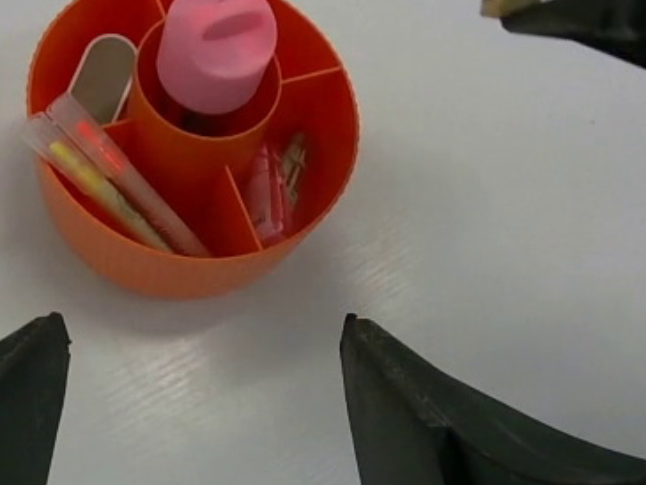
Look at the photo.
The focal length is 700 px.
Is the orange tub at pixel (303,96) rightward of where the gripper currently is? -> Yep.
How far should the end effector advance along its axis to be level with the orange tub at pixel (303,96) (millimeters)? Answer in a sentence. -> The fingertips would draw level with the orange tub at pixel (303,96) after a forward move of 195 mm.
